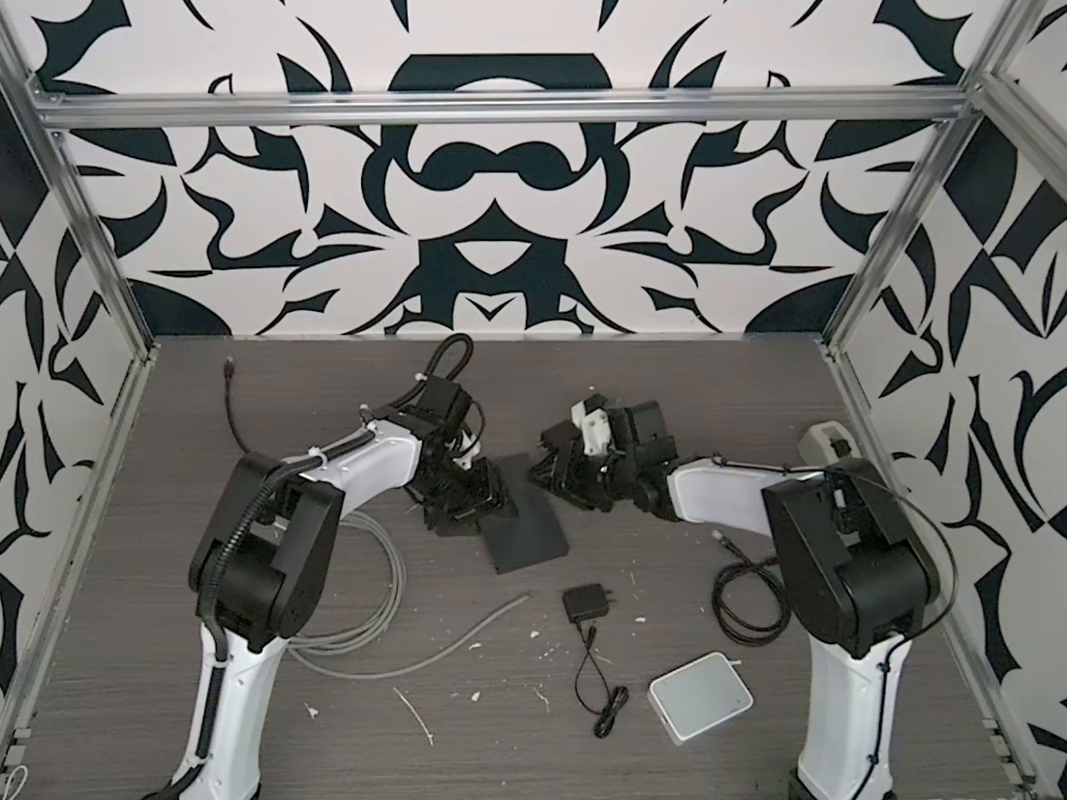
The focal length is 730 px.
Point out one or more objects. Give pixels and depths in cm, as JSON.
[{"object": "grey coiled ethernet cable", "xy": [374, 655], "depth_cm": 89.9}, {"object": "white square router box", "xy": [704, 692], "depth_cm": 85.8}, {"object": "black power adapter", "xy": [584, 603], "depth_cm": 92.3}, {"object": "black coiled cable", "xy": [747, 636], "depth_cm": 90.7}]
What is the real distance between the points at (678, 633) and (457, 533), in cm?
30.2
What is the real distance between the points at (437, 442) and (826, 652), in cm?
40.9
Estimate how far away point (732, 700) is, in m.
0.844
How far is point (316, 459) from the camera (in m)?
0.634
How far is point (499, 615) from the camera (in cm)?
92.3
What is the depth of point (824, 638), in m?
0.563
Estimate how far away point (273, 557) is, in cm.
57.0
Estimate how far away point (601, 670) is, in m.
0.879
